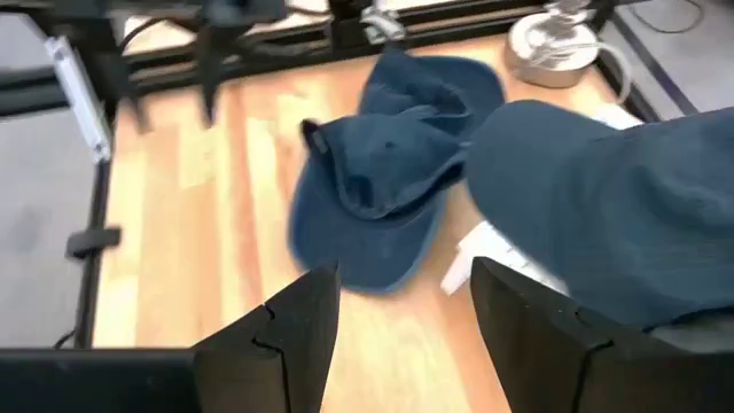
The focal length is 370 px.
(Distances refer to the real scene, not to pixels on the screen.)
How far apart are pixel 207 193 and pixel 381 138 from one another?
23.7cm

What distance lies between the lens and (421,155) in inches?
16.91

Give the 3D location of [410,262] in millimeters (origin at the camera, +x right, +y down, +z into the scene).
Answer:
(46, 57, 399)

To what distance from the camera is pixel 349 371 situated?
1.265 ft

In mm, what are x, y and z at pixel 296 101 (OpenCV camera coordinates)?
(-106, -161, 549)

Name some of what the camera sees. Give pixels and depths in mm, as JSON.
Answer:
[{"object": "blue hat", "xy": [390, 196], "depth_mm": 442}, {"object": "dark hat", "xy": [621, 207], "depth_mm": 229}]

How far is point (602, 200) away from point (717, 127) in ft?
0.26

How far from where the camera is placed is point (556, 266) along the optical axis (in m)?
0.27

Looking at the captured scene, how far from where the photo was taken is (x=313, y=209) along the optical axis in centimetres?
42.7

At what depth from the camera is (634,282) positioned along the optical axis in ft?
0.73

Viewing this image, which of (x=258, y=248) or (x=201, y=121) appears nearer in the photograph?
(x=258, y=248)

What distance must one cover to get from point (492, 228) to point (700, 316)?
0.445 feet

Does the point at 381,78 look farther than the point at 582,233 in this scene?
Yes

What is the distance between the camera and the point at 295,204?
0.42 metres

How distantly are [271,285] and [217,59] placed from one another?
0.823 ft

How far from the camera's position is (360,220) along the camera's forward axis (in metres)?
0.44

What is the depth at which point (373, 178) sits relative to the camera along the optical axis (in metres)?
0.44

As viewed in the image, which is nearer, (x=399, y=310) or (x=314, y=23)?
(x=399, y=310)
